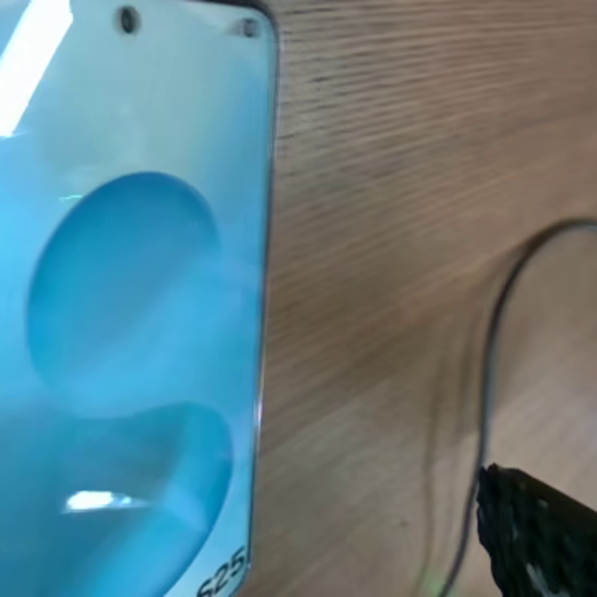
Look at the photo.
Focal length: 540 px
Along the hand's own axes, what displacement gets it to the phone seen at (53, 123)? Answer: 2.6cm to the left, 6.1cm up, 0.9cm forward
